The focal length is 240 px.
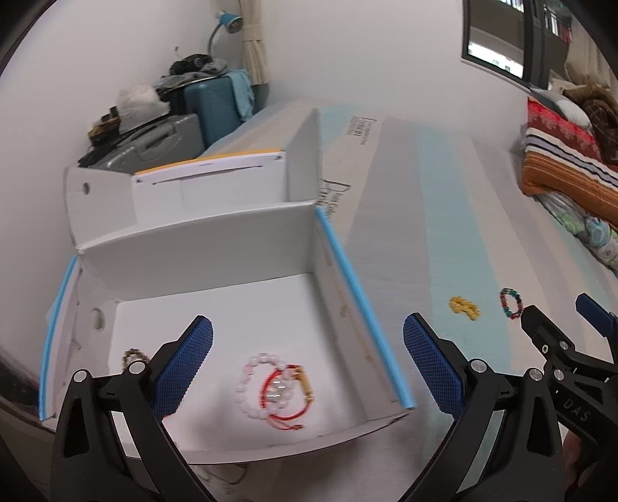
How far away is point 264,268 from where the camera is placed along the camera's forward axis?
320mm

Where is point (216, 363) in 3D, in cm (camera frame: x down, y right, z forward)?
(13.1, -10.9, 24.8)

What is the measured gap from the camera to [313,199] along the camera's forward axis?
0.277 metres

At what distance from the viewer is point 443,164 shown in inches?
26.78

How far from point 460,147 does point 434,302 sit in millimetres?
849

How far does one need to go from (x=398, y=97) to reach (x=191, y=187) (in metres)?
1.024

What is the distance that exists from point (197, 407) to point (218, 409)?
25 mm

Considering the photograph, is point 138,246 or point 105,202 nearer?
point 138,246

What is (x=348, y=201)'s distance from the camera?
0.499 m

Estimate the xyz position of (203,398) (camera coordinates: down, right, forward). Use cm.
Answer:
(16.5, -11.9, 21.6)

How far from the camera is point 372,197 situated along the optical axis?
0.514 meters

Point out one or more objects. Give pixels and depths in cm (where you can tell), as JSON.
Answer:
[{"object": "pink bead bracelet", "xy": [251, 377]}, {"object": "white box", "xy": [347, 278], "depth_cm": 20.1}, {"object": "red cord bracelet", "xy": [284, 401]}]

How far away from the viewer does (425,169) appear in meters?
0.640

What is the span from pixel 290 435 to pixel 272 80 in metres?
1.379

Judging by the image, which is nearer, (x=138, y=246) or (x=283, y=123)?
(x=138, y=246)

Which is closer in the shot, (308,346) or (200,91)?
(308,346)

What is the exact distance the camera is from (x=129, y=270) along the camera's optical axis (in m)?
0.255

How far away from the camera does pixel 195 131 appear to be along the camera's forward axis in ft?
2.434
